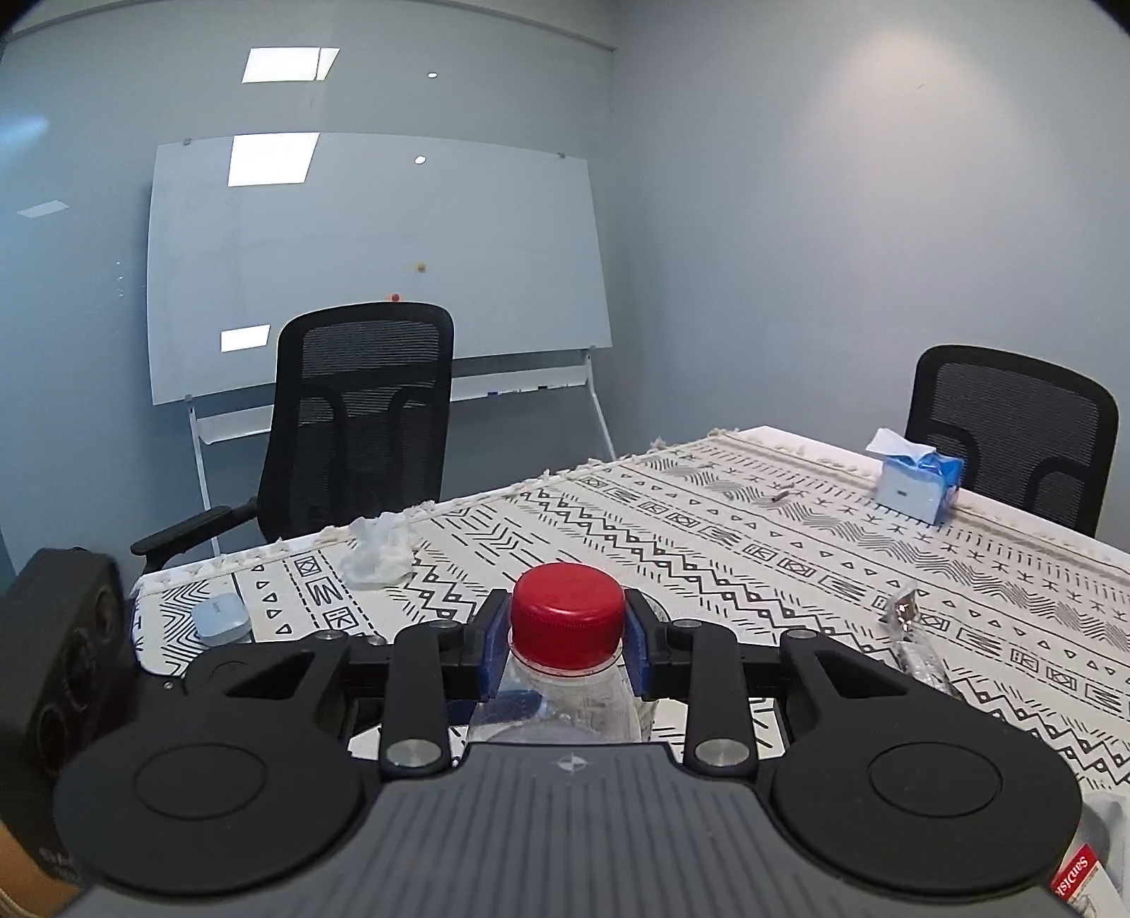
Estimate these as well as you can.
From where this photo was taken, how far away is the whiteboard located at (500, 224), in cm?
about 209.7 centimeters
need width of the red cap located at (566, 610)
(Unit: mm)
about 26 millimeters
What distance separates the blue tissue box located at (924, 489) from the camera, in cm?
about 63.8 centimeters
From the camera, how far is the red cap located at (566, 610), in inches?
about 4.6 inches
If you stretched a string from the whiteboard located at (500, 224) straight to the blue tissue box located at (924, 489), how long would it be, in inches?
about 79.8 inches
